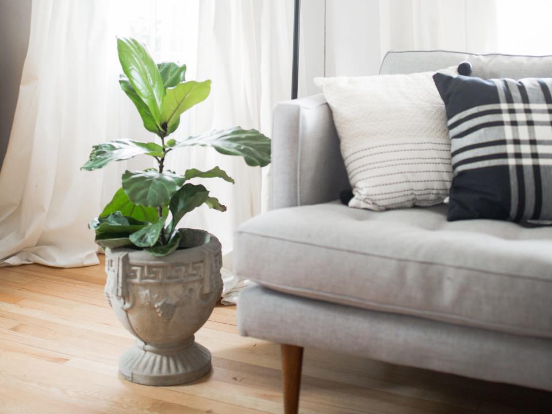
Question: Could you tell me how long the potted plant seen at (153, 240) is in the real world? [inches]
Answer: 38.9 in

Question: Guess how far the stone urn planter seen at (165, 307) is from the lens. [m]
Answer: 3.057 m

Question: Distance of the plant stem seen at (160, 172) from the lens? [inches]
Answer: 122.4 in

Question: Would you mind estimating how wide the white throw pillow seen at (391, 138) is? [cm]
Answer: 42.4 cm

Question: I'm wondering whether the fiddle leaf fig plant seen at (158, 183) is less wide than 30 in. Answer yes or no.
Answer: Yes

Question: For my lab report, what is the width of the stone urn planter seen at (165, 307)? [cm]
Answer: 32.0 cm

